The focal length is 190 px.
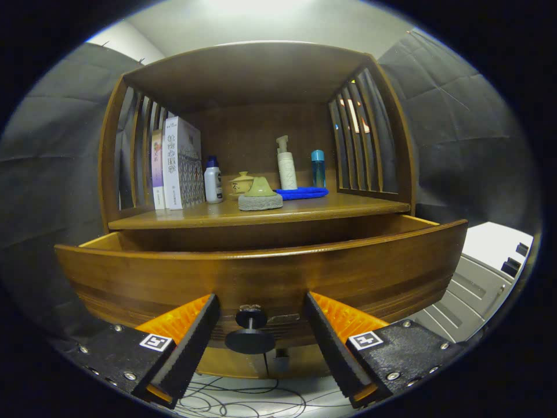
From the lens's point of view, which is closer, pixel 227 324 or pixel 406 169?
pixel 227 324

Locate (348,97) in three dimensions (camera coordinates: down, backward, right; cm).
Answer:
(-34.2, -40.1, 19.7)

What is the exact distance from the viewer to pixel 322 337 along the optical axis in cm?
8.8

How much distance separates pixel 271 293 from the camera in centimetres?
13.6

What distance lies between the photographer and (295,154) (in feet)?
1.909

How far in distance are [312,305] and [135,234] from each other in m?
0.338

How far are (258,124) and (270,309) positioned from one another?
1.936 ft

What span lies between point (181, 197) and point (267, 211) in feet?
0.723

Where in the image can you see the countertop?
(342, 206)

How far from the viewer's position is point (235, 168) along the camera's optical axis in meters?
0.574

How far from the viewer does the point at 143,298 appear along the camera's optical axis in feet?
0.417

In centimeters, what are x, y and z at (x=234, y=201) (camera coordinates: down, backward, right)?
(-2.1, -47.0, -11.0)

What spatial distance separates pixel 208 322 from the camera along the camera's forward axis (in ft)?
0.335

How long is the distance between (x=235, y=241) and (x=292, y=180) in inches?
9.73

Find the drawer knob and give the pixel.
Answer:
[250,331]

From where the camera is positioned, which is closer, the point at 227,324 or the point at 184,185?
the point at 227,324

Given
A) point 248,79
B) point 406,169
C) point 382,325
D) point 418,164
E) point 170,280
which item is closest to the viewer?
point 382,325

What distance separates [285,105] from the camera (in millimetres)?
554

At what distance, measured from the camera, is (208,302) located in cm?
11.5
